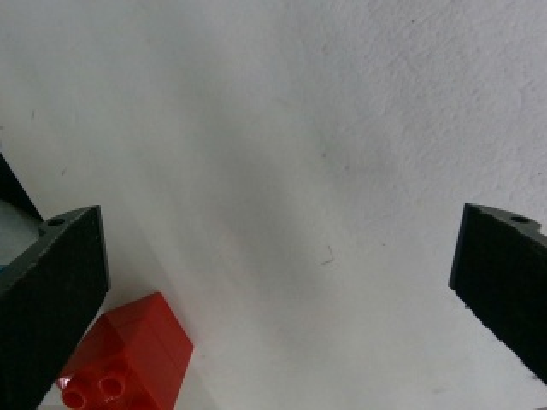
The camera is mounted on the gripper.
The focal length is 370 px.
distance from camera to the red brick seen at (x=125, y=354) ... 5 inches
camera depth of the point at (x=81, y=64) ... 5 inches
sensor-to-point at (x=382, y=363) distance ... 6 inches
